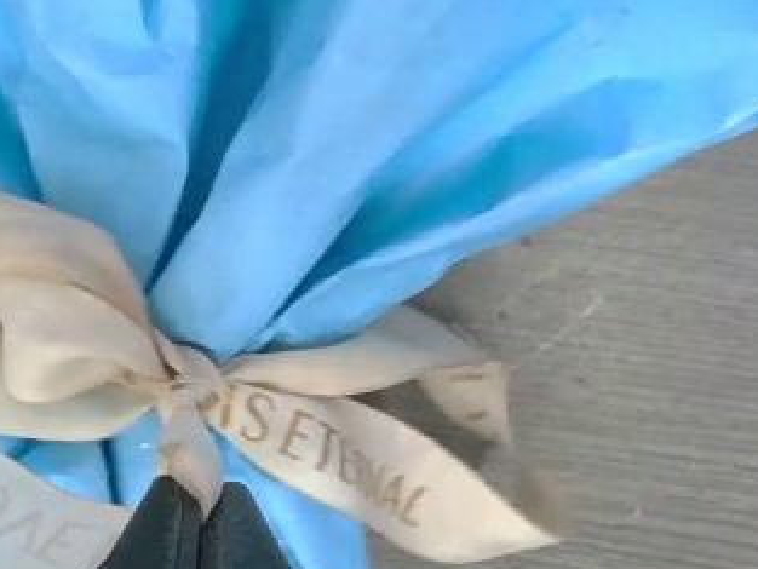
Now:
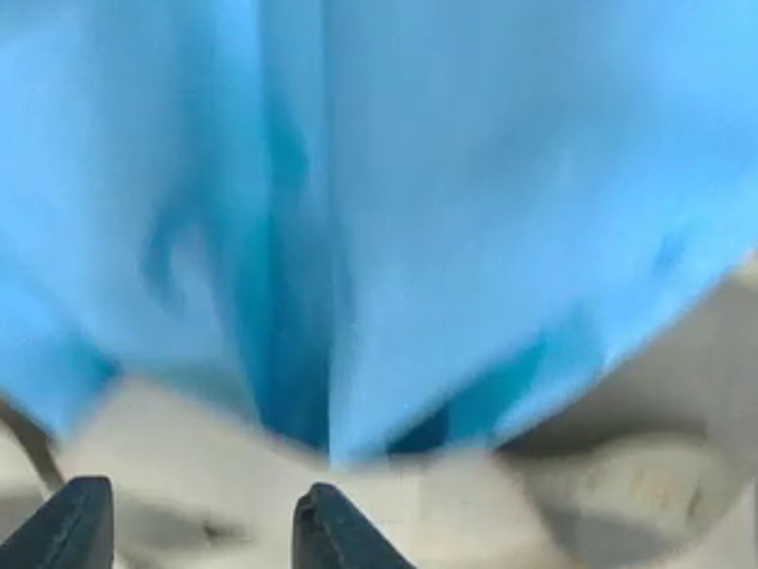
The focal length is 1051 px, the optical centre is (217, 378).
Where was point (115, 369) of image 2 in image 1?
moved
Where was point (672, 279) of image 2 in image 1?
moved
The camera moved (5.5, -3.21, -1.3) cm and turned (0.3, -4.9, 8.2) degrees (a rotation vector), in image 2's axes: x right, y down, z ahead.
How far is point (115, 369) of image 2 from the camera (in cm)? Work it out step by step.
Match in image 1: it moved, so can't triangulate
Estimated depth ~ 23.8 cm
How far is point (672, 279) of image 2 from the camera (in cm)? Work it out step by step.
Match in image 1: it moved, so can't triangulate
Estimated depth ~ 19.0 cm
